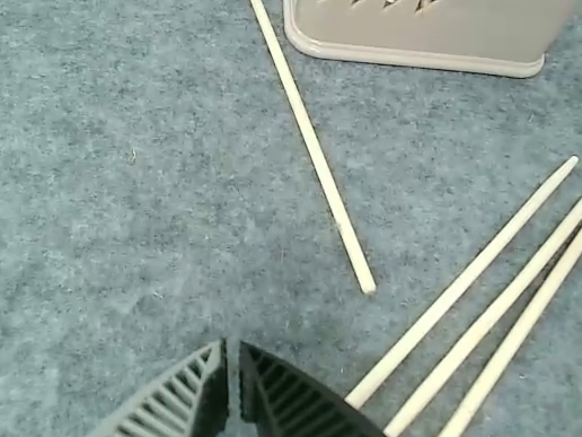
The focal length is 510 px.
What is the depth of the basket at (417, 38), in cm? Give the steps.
Actual size: about 11.3 cm
Opposite edges: (288, 38), (554, 38)
Apparent size = 554 - 288 = 266 px
Distance from the camera = focal length * actual size / apparent size = 510 * 11.3 / 266 = 21.7 cm
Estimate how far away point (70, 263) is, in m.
0.17
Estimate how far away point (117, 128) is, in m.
0.19
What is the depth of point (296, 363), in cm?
16.2
